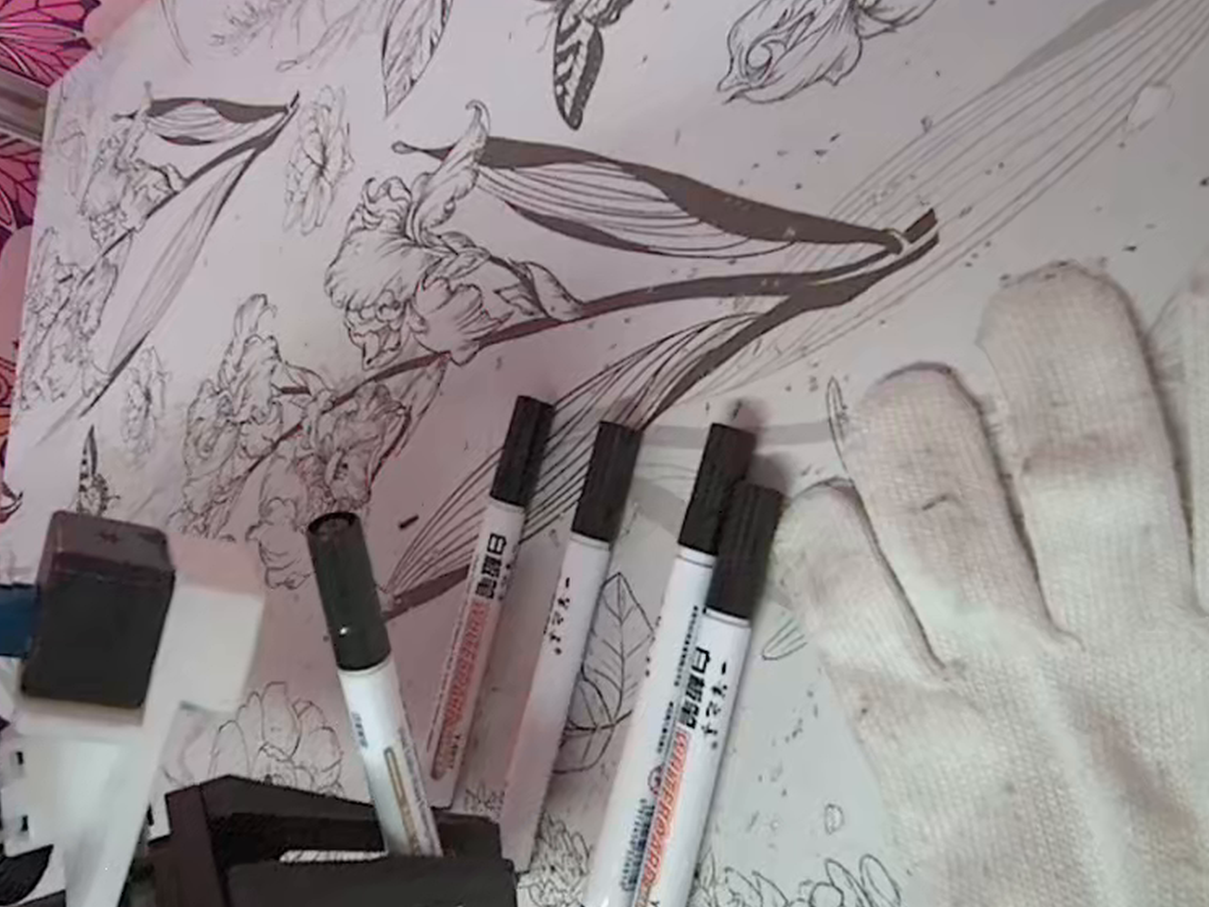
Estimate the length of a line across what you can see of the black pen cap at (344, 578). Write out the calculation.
True size ≈ 3.6 cm
Edges: (330, 513), (365, 669)
Apparent size = √((365 - 330)² + (669 - 513)²) = 160 px
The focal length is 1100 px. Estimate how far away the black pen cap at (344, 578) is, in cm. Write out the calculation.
Distance from the camera = focal length · true size / apparent size = 1100 · 3.6 / 160 = 24.8 cm
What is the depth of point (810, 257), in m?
0.306
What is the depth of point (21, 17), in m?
0.742
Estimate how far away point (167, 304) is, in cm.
59.9
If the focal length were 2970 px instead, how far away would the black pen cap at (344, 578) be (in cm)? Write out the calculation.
Distance from the camera = focal length · true size / apparent size = 2970 · 3.6 / 160 = 66.8 cm
